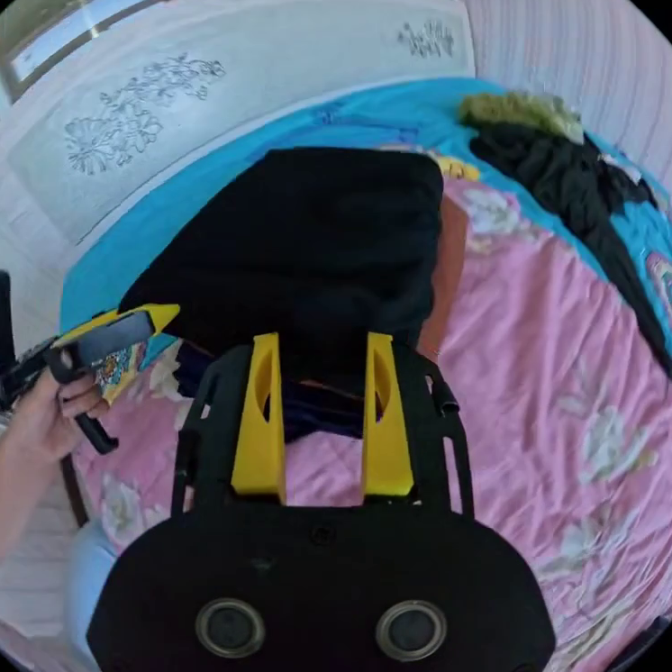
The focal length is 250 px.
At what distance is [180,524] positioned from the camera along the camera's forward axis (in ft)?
0.135

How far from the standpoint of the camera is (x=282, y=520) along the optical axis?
0.046 metres

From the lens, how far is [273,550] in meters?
0.040

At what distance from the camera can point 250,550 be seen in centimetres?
3.9

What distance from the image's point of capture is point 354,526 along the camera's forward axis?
0.149 ft

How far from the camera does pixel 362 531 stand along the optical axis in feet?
0.145

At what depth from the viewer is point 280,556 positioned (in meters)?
0.039
